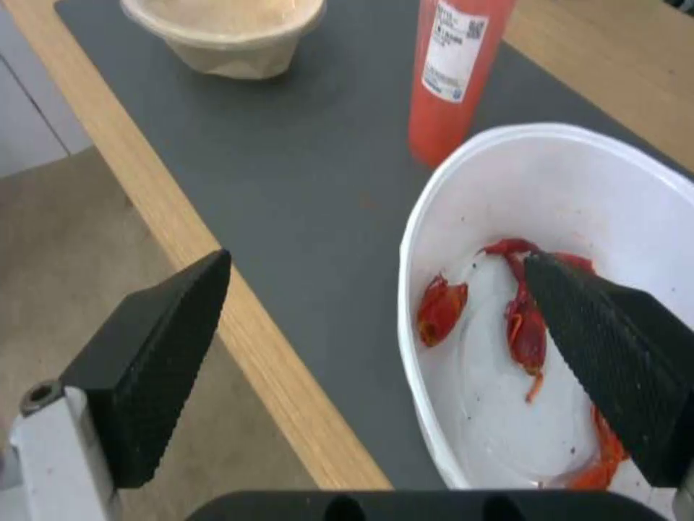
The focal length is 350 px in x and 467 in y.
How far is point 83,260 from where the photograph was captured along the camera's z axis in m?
1.210

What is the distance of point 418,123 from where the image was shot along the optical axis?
1.093 feet

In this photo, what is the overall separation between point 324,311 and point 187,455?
88.8 centimetres

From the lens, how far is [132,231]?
126.0 cm

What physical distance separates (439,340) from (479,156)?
10.6 cm

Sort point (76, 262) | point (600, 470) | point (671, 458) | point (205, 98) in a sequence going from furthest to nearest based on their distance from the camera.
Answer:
1. point (76, 262)
2. point (205, 98)
3. point (600, 470)
4. point (671, 458)

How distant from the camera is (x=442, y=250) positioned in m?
0.285

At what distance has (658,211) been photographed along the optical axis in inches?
9.86

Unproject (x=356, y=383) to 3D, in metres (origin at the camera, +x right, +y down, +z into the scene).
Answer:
(0.006, 0.073, 0.269)

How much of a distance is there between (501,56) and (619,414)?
1.450ft

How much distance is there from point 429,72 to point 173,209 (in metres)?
0.250

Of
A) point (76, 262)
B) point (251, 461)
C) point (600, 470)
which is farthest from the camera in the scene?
point (76, 262)

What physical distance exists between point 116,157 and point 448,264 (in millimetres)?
337

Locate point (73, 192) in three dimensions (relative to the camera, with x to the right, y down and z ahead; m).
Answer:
(-1.039, -0.182, 1.316)

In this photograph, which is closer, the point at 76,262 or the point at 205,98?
the point at 205,98

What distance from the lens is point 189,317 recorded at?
0.091m

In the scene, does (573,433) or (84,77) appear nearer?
(573,433)

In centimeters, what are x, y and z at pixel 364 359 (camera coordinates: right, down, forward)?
(1.3, 6.0, 27.7)

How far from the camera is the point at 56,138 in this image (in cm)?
129.6

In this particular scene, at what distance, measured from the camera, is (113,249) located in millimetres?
1229

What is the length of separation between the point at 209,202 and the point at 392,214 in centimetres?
17.4

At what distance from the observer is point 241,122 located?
1.246 feet

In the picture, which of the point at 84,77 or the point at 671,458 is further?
the point at 84,77
